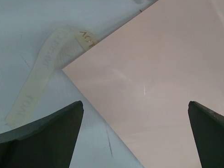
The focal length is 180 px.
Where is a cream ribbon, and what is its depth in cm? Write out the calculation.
Position in the image: (43, 74)
Edges: (8, 112), (81, 30)
Apparent span = sqrt((81 - 8)^2 + (112 - 30)^2) = 110 px
True span ≈ 15.4 cm
Depth = focal length * true span / apparent span = 180 * 15.4 / 110 = 25.2 cm
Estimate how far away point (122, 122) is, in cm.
29.3
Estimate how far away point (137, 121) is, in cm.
30.1
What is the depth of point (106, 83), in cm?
27.8
